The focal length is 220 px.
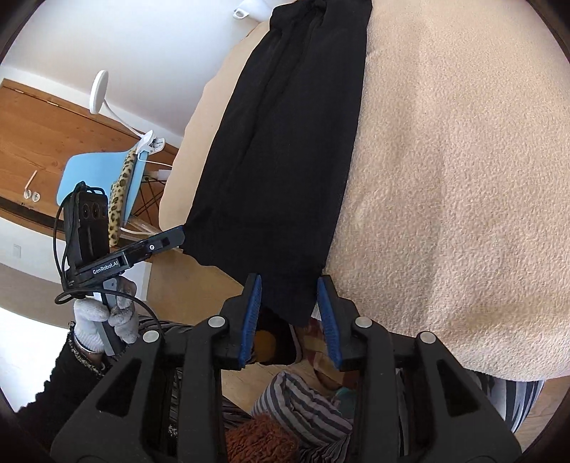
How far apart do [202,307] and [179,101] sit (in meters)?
1.123

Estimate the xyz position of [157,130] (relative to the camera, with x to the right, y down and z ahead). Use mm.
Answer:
(-984, -717, 1354)

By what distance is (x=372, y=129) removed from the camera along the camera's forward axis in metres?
0.120

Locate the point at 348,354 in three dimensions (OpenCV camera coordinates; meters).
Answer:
(0.021, 0.044, 0.062)

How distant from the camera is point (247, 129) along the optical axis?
0.209 meters

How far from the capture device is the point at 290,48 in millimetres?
212

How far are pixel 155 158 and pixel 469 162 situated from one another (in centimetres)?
168.0

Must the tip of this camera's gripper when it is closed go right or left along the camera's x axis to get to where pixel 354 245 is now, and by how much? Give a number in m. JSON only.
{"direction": "right", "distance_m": 0.034}

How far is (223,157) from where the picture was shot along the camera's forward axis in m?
0.229

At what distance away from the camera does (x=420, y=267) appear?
0.274ft

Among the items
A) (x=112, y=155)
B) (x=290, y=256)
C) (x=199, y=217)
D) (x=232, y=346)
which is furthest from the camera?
(x=112, y=155)

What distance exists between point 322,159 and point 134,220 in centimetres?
77.6

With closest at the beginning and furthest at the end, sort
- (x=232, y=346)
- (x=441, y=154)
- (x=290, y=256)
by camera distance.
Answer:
1. (x=232, y=346)
2. (x=441, y=154)
3. (x=290, y=256)

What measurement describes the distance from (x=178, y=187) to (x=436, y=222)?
1.195 feet

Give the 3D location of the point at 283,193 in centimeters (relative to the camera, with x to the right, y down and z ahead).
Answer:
(-0.2, -2.2, 15.3)

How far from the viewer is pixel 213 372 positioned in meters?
0.053

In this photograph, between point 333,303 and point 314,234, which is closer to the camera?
point 333,303

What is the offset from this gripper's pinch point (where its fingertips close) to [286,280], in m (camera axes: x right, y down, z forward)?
(-0.001, -0.001, 0.006)

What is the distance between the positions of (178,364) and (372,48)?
252mm

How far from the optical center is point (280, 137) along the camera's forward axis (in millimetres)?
166

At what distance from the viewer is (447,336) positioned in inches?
2.58

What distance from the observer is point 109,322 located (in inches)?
7.66

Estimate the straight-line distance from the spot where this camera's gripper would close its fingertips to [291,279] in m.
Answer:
0.005

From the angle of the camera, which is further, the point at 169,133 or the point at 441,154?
the point at 169,133

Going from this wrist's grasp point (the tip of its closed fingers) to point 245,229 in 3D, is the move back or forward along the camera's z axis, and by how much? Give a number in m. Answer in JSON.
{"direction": "forward", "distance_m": 0.044}

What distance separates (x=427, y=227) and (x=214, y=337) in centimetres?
10.0

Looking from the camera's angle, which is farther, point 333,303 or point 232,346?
point 333,303
